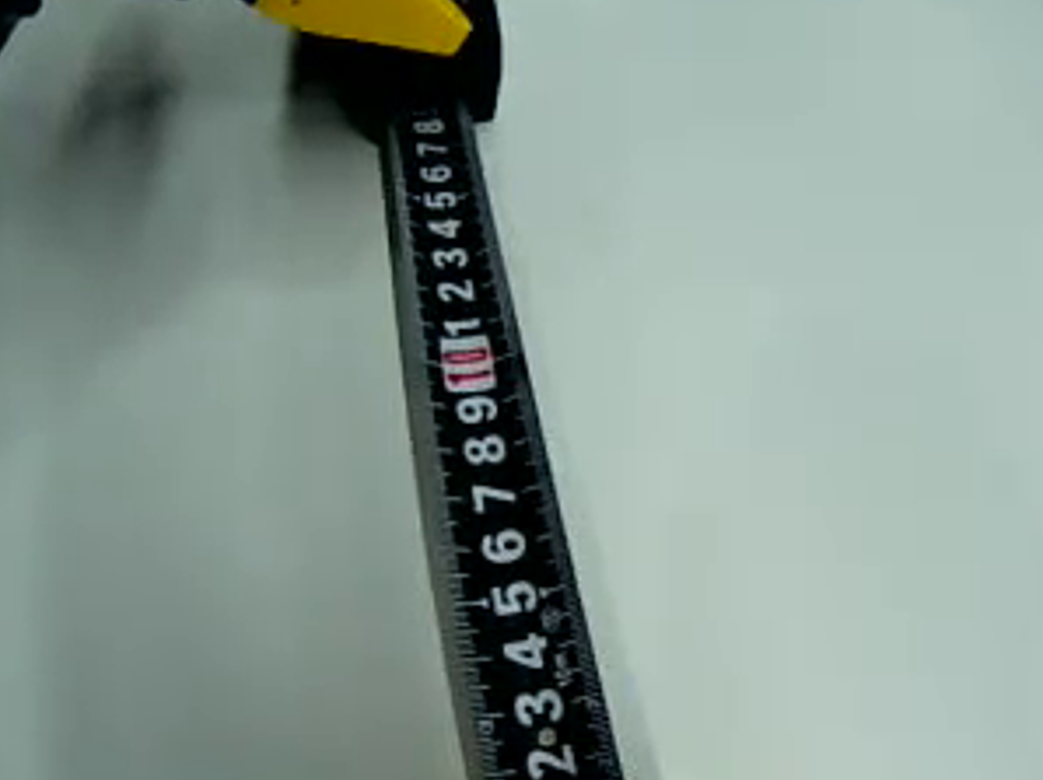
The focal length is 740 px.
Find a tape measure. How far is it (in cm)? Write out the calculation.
Location: (512, 617)
Edges: (424, 516), (554, 487)
Size in the image = √((554 - 424)² + (516 - 487)²) = 133 px
True size ≈ 2.5 cm
Depth = focal length · true size / size in the image = 740 · 2.5 / 133 = 13.9 cm
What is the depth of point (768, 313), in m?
0.167
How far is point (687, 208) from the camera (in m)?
0.181
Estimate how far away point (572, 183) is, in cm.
18.4
